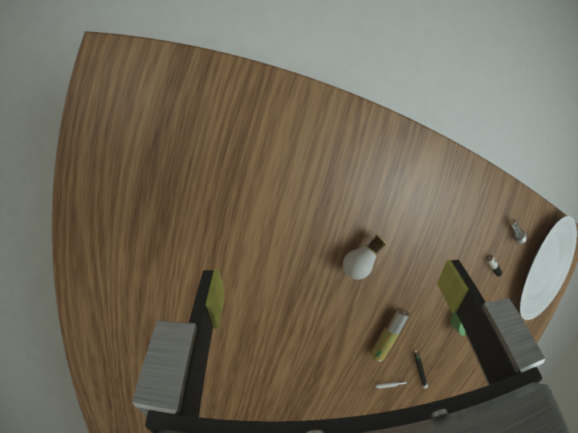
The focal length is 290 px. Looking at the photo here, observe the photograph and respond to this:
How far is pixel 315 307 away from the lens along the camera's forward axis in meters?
0.27

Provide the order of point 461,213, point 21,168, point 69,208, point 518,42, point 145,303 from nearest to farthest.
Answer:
point 69,208 → point 145,303 → point 461,213 → point 21,168 → point 518,42

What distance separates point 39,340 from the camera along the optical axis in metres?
0.92

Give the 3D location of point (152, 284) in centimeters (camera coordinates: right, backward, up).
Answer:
(-11.9, -22.6, -5.9)

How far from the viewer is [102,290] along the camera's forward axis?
218mm

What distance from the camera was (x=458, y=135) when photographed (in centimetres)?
103.8

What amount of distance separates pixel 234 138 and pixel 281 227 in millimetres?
81

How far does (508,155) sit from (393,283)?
1363mm

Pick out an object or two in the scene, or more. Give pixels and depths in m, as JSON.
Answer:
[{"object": "plate", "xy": [548, 269], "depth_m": 0.355}, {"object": "pencil", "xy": [421, 370], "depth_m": 0.329}, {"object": "bulb", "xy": [363, 259], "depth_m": 0.234}, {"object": "battery", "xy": [389, 333], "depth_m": 0.279}, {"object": "plug", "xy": [389, 384], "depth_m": 0.325}, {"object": "bolt", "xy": [518, 232], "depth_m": 0.289}]

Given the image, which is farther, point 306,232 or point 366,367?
point 366,367

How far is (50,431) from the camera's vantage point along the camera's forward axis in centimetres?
109.6

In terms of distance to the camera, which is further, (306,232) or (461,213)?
(461,213)

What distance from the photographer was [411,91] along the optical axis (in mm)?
943

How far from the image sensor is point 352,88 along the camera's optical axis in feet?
2.96

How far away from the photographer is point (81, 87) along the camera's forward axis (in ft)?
0.55

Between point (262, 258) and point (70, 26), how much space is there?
42.41 inches

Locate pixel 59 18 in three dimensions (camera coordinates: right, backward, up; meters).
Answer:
(-0.807, -0.605, 0.694)

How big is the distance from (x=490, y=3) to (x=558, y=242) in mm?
1318
